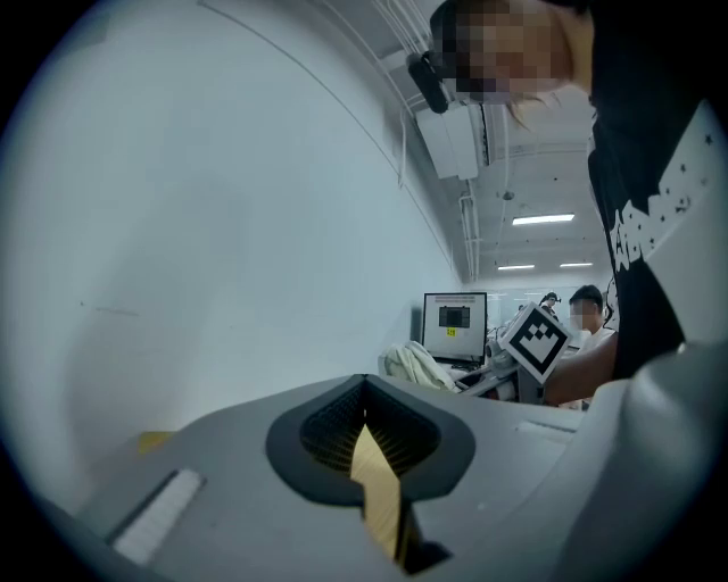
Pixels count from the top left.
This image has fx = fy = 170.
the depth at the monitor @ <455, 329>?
1.009 metres
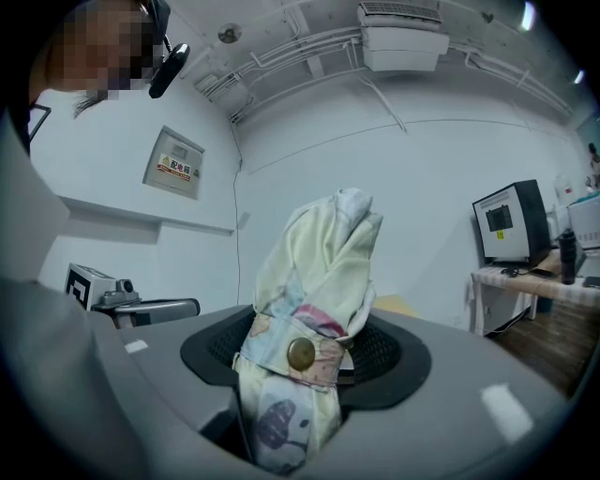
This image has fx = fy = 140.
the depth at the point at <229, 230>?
1.236 metres
